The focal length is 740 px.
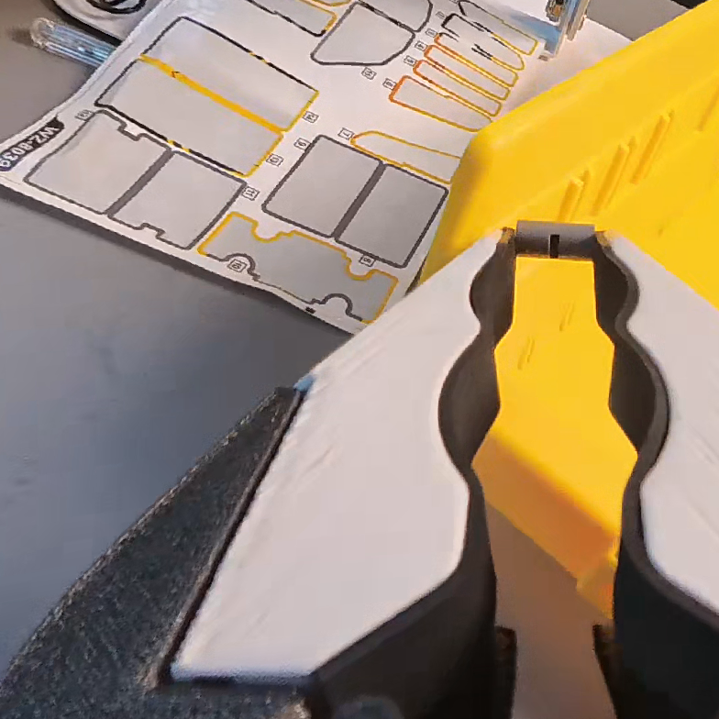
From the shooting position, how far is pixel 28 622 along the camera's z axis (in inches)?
7.28

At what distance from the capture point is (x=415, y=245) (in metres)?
0.254

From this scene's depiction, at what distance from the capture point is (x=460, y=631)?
2.85 inches

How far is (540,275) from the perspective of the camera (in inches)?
7.53

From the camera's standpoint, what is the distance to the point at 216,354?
22.6cm

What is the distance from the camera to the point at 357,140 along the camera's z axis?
276 mm

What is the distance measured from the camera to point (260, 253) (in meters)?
0.248
